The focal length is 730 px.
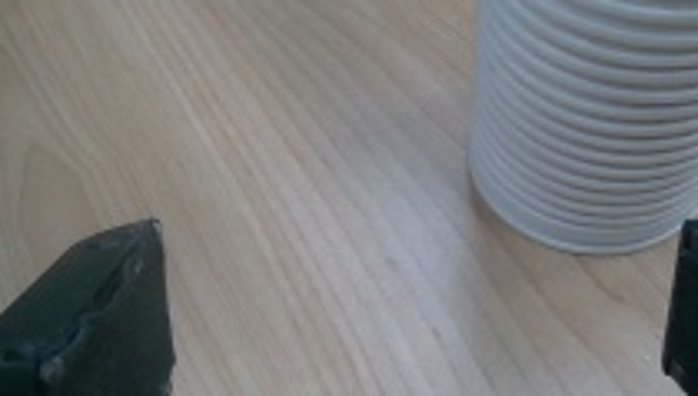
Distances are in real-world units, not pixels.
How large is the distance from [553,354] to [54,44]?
8.29 inches

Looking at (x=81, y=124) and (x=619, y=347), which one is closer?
(x=619, y=347)

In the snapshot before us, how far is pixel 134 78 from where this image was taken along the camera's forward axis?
0.858 feet

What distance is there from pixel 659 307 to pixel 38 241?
18.5cm

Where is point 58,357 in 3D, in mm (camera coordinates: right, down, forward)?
(-26, 15, 65)

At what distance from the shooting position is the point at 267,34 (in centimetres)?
26.7

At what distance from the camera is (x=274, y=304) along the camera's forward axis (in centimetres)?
20.5

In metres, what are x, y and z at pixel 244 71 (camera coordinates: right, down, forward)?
(-0.037, -0.044, 0.257)

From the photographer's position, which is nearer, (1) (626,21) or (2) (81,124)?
(1) (626,21)

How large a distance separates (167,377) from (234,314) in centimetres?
11.1

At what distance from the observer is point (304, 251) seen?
0.214m

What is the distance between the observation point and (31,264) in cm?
22.2

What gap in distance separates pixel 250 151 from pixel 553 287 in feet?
0.343

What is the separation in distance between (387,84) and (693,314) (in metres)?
0.169

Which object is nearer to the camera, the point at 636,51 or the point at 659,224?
the point at 636,51

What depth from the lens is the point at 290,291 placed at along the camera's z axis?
0.207m

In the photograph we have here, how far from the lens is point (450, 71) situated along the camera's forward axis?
0.812ft

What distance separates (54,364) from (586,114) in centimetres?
12.7

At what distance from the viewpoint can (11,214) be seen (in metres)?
0.233

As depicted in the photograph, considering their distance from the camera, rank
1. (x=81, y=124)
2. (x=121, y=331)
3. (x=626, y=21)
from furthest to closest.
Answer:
1. (x=81, y=124)
2. (x=626, y=21)
3. (x=121, y=331)

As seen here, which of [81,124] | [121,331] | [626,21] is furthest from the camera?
[81,124]

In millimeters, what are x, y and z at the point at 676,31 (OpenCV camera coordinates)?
(62, -31, 135)

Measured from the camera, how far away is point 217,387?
0.193m
